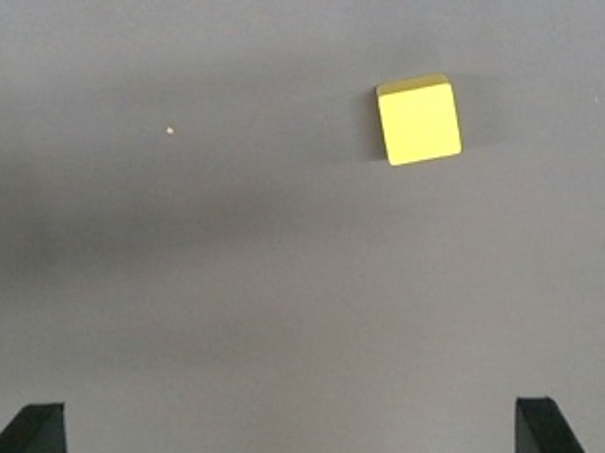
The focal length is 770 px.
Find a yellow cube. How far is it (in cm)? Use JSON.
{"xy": [418, 105], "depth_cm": 53.0}
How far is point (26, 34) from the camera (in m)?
0.561
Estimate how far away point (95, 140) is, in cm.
57.9
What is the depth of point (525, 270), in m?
0.591
